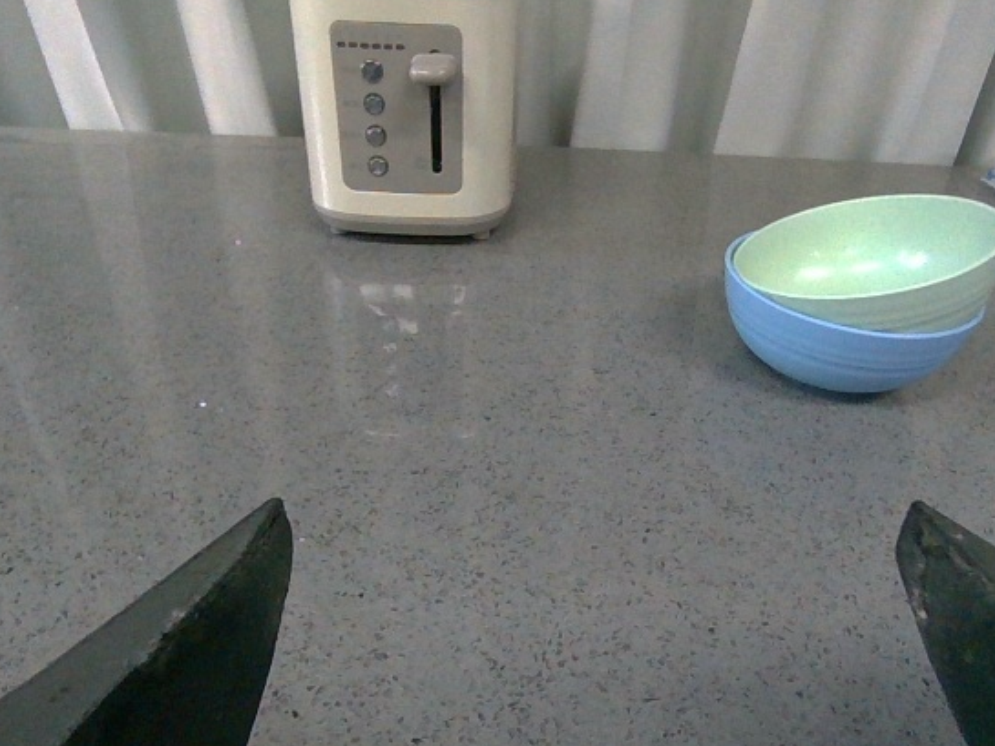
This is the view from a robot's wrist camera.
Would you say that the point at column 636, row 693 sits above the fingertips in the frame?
No.
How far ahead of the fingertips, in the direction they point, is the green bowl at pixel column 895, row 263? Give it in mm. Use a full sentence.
The gripper's remaining advance to be level with the green bowl at pixel column 895, row 263 is 330 mm.
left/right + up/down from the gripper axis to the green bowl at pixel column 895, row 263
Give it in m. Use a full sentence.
To line the gripper up with the green bowl at pixel column 895, row 263 in its own frame, it should move 0.216 m to the right and 0.090 m down.
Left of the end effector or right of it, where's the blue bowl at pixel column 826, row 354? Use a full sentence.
From the hand's current position, the blue bowl at pixel column 826, row 354 is to the right.
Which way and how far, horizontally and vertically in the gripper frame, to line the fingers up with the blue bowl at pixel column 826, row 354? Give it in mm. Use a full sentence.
Aligning the claw with the blue bowl at pixel column 826, row 354 in the gripper's own frame takes 143 mm to the right and 103 mm down.
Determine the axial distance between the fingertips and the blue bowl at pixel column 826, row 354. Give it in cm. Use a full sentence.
The axial distance from the jaws to the blue bowl at pixel column 826, row 354 is 23.9 cm.
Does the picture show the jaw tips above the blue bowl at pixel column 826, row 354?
No.
